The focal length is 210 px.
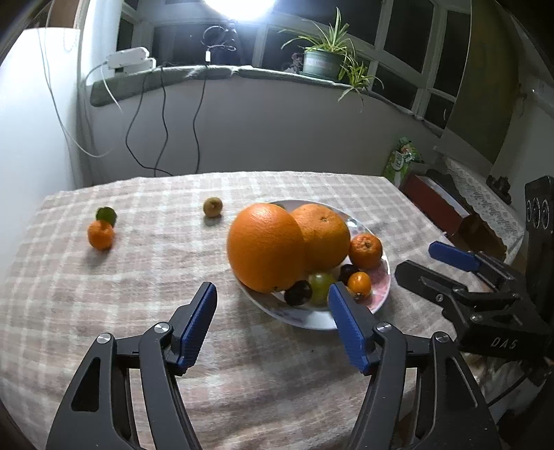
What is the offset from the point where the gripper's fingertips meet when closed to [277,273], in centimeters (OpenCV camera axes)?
(0.4, -0.4, 2.1)

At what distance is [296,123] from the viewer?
2.040ft

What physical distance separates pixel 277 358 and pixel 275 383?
0.023 metres

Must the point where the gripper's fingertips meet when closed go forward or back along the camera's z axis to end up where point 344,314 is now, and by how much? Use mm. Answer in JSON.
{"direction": "back", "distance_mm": 40}

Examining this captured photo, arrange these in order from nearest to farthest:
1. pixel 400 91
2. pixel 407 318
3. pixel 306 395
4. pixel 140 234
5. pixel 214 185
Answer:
pixel 306 395 < pixel 407 318 < pixel 140 234 < pixel 214 185 < pixel 400 91

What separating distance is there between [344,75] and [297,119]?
21.8 cm

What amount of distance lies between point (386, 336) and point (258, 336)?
129mm

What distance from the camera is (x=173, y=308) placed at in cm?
17.8

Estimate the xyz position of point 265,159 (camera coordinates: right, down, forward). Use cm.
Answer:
(-2.7, -23.6, 68.0)

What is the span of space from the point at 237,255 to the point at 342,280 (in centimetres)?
11.9

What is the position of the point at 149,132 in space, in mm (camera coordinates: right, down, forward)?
(-344, -273, 474)

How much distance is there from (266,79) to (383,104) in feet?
1.558

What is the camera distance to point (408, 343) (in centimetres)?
6.5

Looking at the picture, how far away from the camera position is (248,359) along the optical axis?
0.154 metres

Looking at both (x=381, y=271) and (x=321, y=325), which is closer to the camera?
(x=321, y=325)

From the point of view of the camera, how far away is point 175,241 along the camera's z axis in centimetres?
24.0

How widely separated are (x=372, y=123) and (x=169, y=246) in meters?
0.816

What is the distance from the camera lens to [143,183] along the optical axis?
0.315m

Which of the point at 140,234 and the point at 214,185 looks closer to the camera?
the point at 140,234

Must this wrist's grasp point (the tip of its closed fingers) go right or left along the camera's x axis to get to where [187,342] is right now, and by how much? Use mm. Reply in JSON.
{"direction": "left", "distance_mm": 33}

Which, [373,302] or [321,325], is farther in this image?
[373,302]

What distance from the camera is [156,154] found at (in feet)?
1.729

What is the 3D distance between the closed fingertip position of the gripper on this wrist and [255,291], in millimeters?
49

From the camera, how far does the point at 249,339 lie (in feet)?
0.554

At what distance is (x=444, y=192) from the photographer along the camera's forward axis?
743mm

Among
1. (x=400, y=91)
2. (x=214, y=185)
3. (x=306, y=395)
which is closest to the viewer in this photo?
(x=306, y=395)

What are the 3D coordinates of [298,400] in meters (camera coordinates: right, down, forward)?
(0.020, 0.137, 0.131)
